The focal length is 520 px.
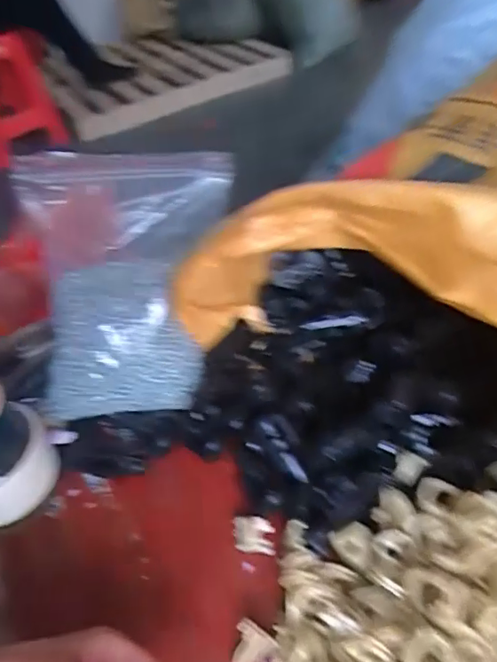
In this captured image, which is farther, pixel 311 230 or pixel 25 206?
pixel 25 206

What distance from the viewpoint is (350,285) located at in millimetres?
469

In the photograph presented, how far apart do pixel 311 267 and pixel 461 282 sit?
19.0 cm

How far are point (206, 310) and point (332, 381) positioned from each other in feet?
0.385

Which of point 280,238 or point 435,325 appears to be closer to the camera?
point 280,238

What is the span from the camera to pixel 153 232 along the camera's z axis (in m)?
0.428

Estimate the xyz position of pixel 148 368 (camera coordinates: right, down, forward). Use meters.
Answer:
(-0.078, 0.029, 0.401)

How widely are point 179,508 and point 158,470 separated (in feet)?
0.115

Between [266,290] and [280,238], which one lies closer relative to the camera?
[280,238]

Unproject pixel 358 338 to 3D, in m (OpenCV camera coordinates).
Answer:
(0.095, 0.006, 0.450)

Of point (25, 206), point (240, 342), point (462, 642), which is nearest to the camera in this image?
point (462, 642)

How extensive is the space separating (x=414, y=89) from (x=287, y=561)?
0.940 m

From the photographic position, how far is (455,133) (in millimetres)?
473

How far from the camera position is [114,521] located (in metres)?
0.381

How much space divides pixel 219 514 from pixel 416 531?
0.450 ft

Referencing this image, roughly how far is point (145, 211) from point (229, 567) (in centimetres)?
28.4

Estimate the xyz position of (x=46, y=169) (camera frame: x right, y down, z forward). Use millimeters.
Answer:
(-144, -115, 364)

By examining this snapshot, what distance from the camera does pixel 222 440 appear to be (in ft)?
1.335

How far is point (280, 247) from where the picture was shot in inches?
13.19

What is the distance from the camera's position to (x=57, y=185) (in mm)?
374

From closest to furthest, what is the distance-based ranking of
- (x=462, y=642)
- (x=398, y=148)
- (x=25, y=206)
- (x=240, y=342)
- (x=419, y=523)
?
(x=462, y=642), (x=419, y=523), (x=25, y=206), (x=240, y=342), (x=398, y=148)

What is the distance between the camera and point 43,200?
1.253 feet

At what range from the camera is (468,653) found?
261 millimetres
